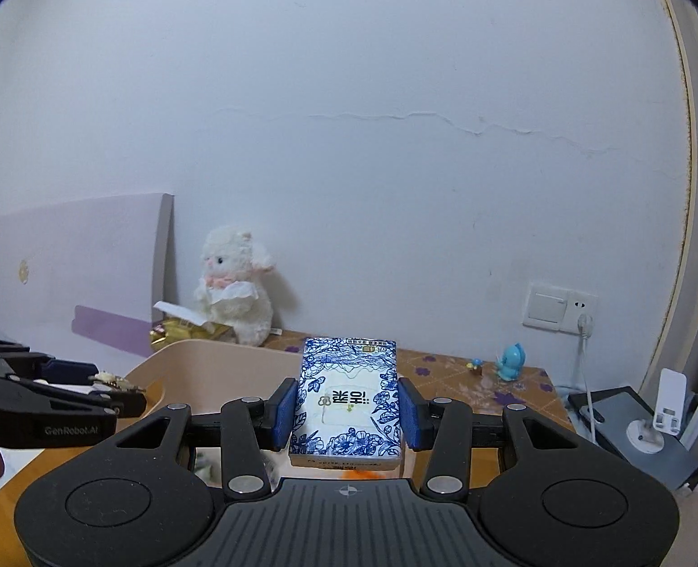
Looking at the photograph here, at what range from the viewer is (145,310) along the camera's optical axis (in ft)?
2.203

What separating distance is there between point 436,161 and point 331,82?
0.253 meters

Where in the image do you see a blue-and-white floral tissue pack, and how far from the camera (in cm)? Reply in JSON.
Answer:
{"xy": [347, 398], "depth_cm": 12.5}

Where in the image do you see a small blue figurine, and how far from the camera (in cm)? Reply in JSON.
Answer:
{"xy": [512, 361], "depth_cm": 55.2}

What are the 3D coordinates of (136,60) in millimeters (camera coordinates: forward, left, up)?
(618, 565, 613)

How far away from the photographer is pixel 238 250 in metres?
0.590

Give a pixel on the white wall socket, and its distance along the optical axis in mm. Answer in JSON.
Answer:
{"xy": [560, 307], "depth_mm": 581}

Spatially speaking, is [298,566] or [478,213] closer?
[298,566]

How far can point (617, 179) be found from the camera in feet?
1.609

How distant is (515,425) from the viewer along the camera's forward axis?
7.6cm

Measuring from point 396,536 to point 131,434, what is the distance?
0.069 metres

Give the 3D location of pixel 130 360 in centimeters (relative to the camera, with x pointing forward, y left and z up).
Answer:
(70.0, 55.0, -18.3)

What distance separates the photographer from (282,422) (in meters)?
0.101

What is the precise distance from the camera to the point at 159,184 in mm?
692

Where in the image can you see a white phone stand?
(657,420)

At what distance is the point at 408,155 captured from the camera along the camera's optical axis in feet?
1.897

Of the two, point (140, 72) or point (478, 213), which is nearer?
point (478, 213)

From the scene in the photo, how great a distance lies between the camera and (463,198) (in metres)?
0.577

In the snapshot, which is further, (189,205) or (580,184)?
(189,205)

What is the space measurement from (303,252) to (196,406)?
36.6 centimetres

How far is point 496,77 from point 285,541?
690 mm
